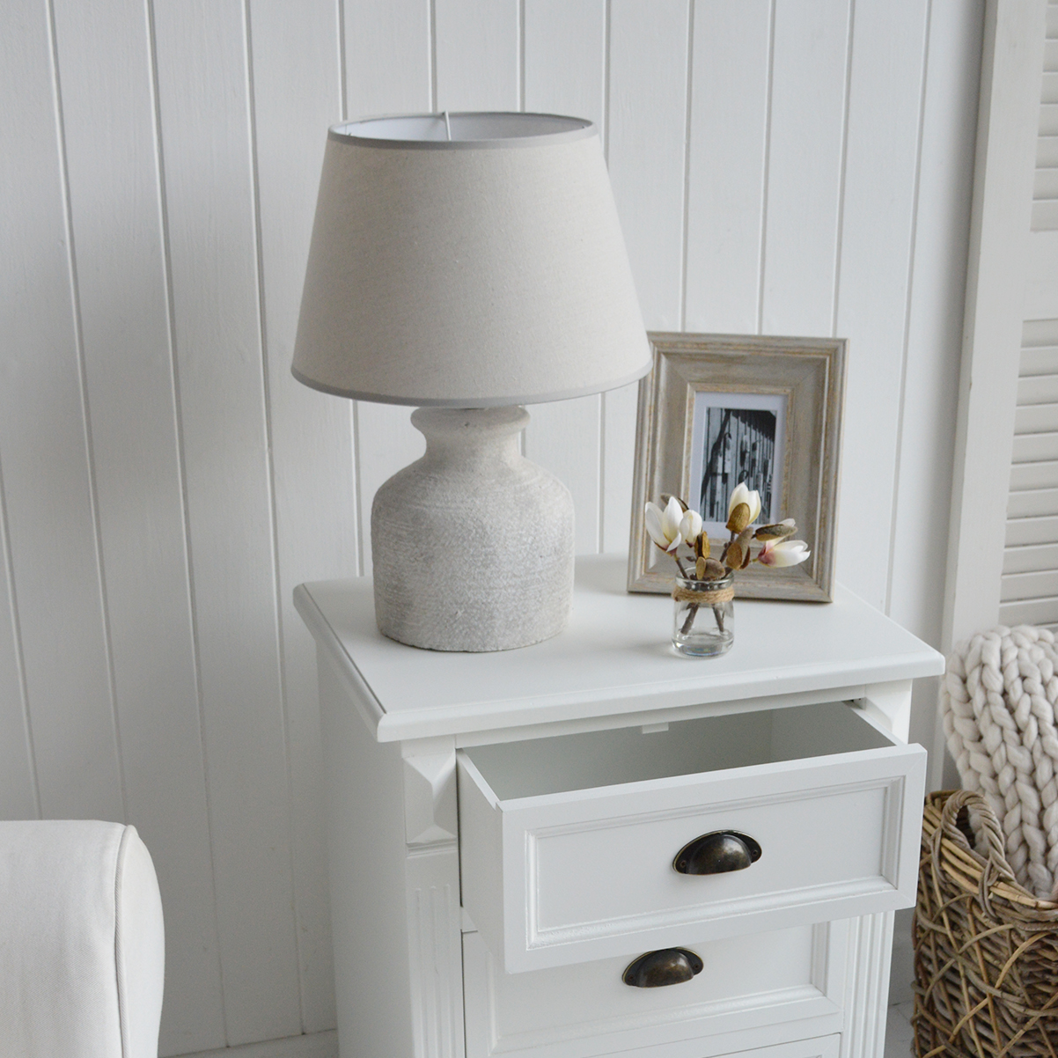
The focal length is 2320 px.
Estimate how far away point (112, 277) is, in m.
2.03
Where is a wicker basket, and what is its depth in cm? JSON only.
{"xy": [1007, 1001], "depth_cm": 219.0}
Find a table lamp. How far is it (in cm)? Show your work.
Location: (469, 349)
Endpoints: (460, 113), (478, 648)
Apparent size = sqrt((478 - 460)**2 + (648 - 113)**2) = 535 px
Real size ~ 41.7 cm
Depth = focal length * real size / apparent size = 2320 * 41.7 / 535 = 180.8 cm
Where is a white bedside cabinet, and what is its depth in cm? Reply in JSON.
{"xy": [611, 949], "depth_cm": 185.0}
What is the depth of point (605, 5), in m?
2.08
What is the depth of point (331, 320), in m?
1.83
